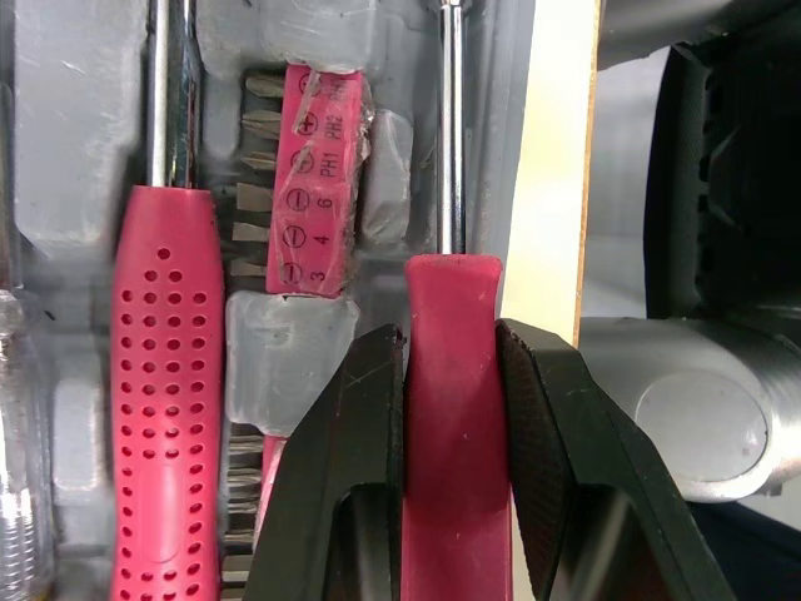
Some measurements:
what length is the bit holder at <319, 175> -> Around 4.6 cm long.
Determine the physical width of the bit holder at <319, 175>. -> I'd say 1.7 cm.
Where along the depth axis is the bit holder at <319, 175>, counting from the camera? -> Roughly 10.3 cm from the viewpoint.
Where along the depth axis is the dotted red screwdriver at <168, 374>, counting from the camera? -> It's roughly 9.6 cm from the lens.
